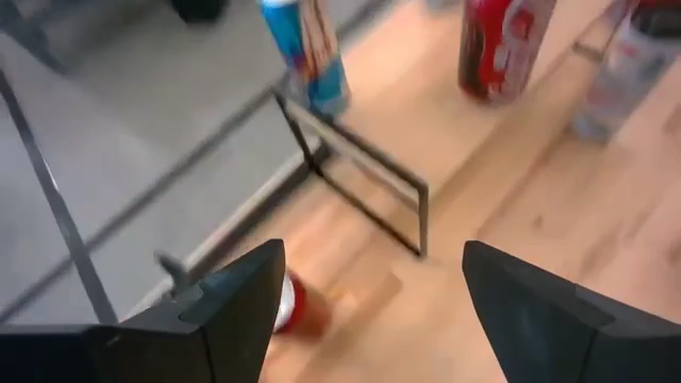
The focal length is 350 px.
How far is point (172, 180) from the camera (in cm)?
168.2
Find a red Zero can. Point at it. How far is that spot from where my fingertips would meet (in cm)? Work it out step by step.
Where the fingertips would meet: at (375, 254), depth ≈ 11.0 cm
Red Zero can: at (504, 22), depth ≈ 24.2 cm
Ahead = object depth − fingertip depth = 24.2 − 11.0 = 13.2 cm
Right of the fingertips ≈ 10.4 cm
Down from the fingertips ≈ -14.1 cm
Total distance = √(ahead² + right² + down²) = √(13.2² + 10.4² + (-14.1)²) = 21.9 cm
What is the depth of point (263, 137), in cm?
167.8
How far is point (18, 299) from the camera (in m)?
1.569
